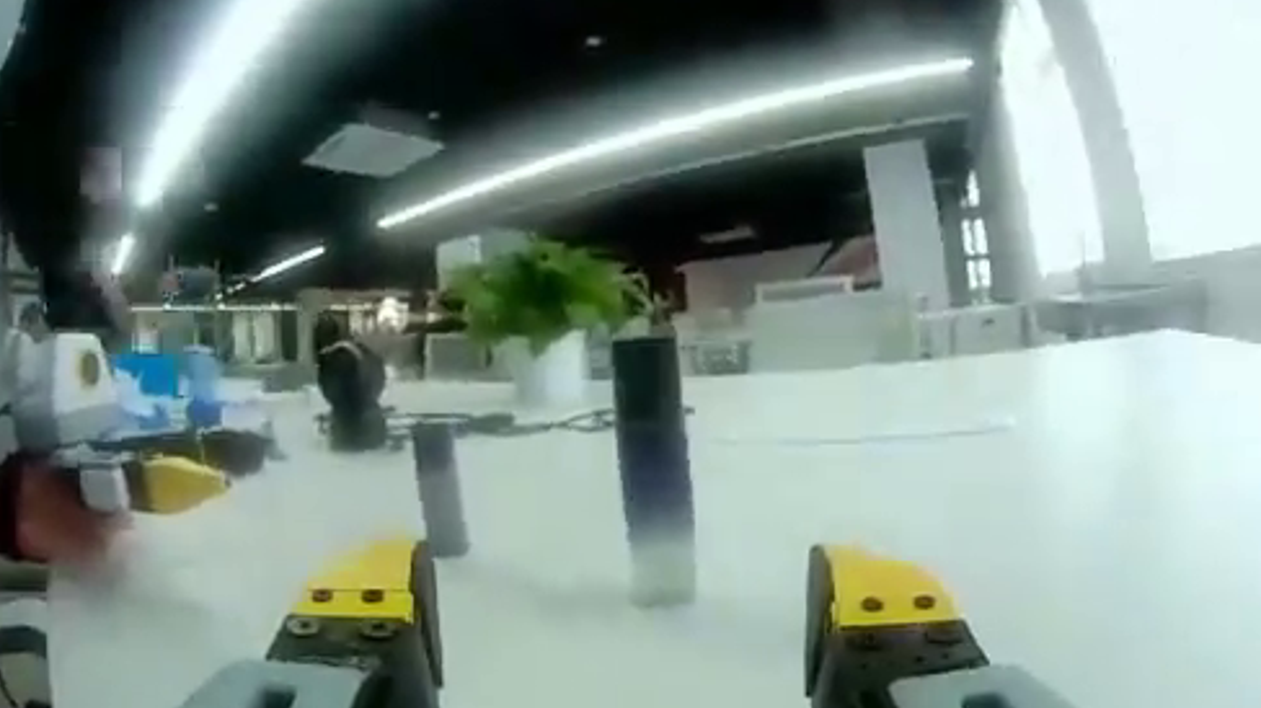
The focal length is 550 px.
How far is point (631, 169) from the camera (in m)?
4.464
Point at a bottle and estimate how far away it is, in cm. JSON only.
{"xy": [649, 466], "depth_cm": 22.1}
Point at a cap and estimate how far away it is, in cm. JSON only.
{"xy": [437, 489], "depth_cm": 26.5}
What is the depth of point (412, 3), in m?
2.341
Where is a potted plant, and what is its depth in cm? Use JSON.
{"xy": [538, 298], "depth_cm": 94.2}
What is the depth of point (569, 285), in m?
0.951
